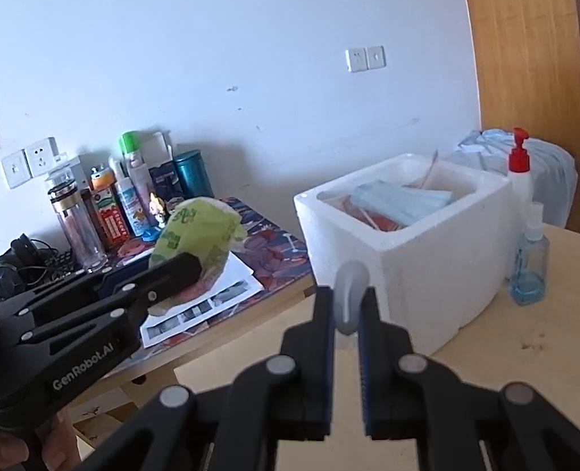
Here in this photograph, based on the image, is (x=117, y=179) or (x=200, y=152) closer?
(x=117, y=179)

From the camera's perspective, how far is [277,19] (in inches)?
37.64

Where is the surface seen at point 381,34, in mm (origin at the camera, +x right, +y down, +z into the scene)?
(332, -775, 1148)

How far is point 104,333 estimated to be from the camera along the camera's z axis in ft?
0.420

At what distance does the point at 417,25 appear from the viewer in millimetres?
1210

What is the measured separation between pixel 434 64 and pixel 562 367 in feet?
4.715

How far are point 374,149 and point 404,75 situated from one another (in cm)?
34.3

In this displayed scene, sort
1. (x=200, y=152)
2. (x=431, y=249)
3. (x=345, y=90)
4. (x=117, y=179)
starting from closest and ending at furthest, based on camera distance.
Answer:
(x=431, y=249) < (x=117, y=179) < (x=200, y=152) < (x=345, y=90)

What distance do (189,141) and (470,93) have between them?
1.386 metres

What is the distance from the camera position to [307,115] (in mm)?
1123

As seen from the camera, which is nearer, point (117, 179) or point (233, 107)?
point (117, 179)

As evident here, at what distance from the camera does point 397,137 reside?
1.342 metres

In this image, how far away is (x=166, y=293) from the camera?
183 millimetres

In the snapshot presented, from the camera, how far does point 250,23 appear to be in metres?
0.925

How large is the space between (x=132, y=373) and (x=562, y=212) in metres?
1.637

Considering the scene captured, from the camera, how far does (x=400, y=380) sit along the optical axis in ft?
0.240

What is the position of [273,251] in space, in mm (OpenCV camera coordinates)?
(-30, 30, 634)

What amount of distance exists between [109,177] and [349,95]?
85.4 cm

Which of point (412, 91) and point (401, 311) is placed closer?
point (401, 311)

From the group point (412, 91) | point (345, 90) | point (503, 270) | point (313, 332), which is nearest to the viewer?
point (313, 332)

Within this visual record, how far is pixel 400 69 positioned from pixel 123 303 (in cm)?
139.4

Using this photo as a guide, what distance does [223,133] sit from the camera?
100.9 centimetres

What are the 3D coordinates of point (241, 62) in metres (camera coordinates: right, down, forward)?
(-0.161, -0.516, 0.960)
